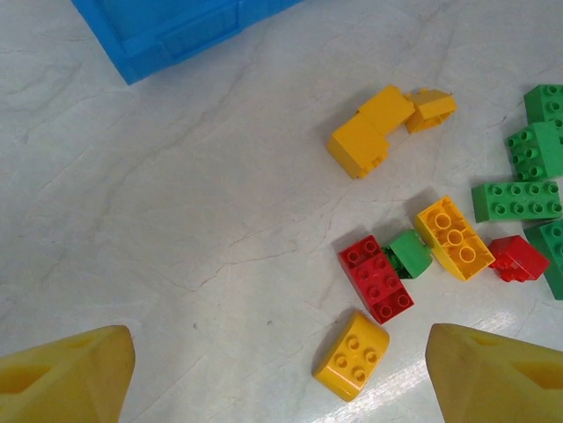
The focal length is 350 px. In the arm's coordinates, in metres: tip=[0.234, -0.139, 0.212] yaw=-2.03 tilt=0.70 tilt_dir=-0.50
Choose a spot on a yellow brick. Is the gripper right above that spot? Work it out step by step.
Yellow brick: at (353, 359)
Where the gripper would land: (268, 313)
Offset right in the image ~ 0.063 m
Offset up in the image ~ -0.033 m
Image right, in the arm's axes = (cos(yaw), sin(yaw)) = (cos(-2.03), sin(-2.03)) = (-0.443, -0.896)
Image up, in the arm's axes = (-sin(yaw), cos(yaw)) = (0.896, -0.443)
Move = offset right * image right + offset up * image up = 0.063 * (-0.443, -0.896) + (-0.033) * (0.896, -0.443) = (-0.057, -0.042) m
Target = tip + move = (0.234, -0.139) + (-0.057, -0.042) = (0.177, -0.181) m
Distance to move = sqrt((-0.057)**2 + (-0.042)**2) = 0.071 m
Lined up (within 0.02 m)? 0.071 >= 0.02, so no
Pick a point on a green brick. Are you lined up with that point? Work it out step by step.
Green brick: at (513, 200)
Where the gripper would land: (268, 313)
Offset right in the image ~ 0.206 m
Offset up in the image ~ 0.089 m
Image right, in the arm's axes = (cos(yaw), sin(yaw)) = (cos(-2.03), sin(-2.03)) = (-0.443, -0.896)
Image up, in the arm's axes = (-sin(yaw), cos(yaw)) = (0.896, -0.443)
Move = offset right * image right + offset up * image up = 0.206 * (-0.443, -0.896) + 0.089 * (0.896, -0.443) = (-0.012, -0.224) m
Target = tip + move = (0.234, -0.139) + (-0.012, -0.224) = (0.222, -0.363) m
Distance to move = sqrt((-0.012)**2 + (-0.224)**2) = 0.224 m
Lined up (within 0.02 m)? 0.224 >= 0.02, so no
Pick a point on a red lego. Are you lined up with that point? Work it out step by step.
Red lego: at (521, 263)
Where the gripper would land: (268, 313)
Offset right in the image ~ 0.194 m
Offset up in the image ~ 0.036 m
Image right, in the arm's axes = (cos(yaw), sin(yaw)) = (cos(-2.03), sin(-2.03)) = (-0.443, -0.896)
Image up, in the arm's axes = (-sin(yaw), cos(yaw)) = (0.896, -0.443)
Move = offset right * image right + offset up * image up = 0.194 * (-0.443, -0.896) + 0.036 * (0.896, -0.443) = (-0.054, -0.190) m
Target = tip + move = (0.234, -0.139) + (-0.054, -0.190) = (0.180, -0.329) m
Distance to move = sqrt((-0.054)**2 + (-0.190)**2) = 0.198 m
Lined up (within 0.02 m)? 0.198 >= 0.02, so no
